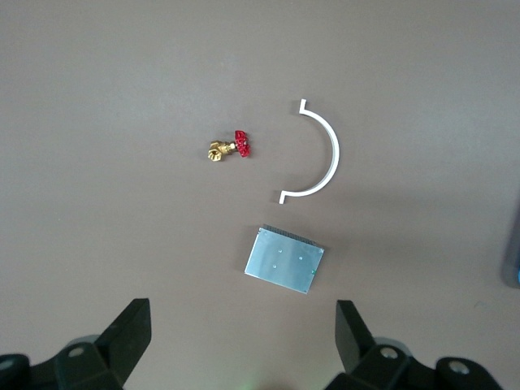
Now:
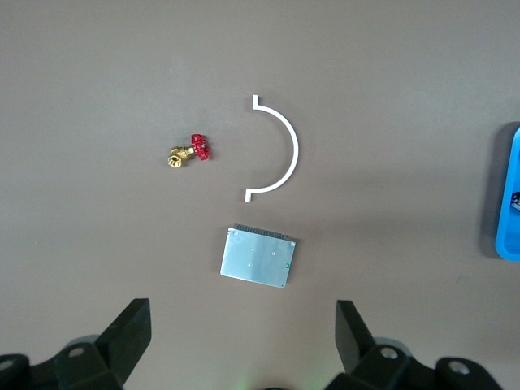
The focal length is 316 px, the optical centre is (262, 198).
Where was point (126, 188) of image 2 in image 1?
[159, 175]
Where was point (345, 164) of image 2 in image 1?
[381, 178]
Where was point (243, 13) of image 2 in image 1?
[301, 17]
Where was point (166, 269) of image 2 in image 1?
[189, 262]
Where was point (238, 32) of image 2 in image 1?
[294, 35]
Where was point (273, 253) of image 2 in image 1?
[300, 258]
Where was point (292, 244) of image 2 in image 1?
[321, 251]
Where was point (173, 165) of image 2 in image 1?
[212, 158]
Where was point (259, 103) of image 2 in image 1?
[306, 108]
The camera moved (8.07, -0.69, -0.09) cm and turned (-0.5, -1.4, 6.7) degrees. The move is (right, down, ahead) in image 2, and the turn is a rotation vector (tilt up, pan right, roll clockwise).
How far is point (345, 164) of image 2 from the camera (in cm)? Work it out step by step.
Match in image 1: (381, 178)
Lens distortion: small
With the camera's turn undone = (381, 178) rotated by (0.5, 1.4, -6.7) degrees = (387, 161)
Shift in x = 387 - 345 = 42 px
Pixels from centre = 387 - 262 = 125 px
Depth = (focal length * move right - pixels from centre * move ahead) / shift = (316 * 8.07 - 125 * (-0.09)) / 42 = (2550.12 - (-11.25)) / 42 = 2561.37 / 42 = 61.0 cm
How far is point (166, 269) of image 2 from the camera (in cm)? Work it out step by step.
Match in image 1: (189, 262)
Lens distortion: small
With the camera's turn undone = (189, 262) rotated by (0.5, 1.4, -6.7) degrees = (205, 266)
Shift in x = 205 - 166 = 39 px
Pixels from centre = 205 - 262 = -57 px
Depth = (focal length * move right - pixels from centre * move ahead) / shift = (316 * 8.07 - (-57) * (-0.09)) / 39 = (2550.12 - 5.13) / 39 = 2544.99 / 39 = 65.3 cm
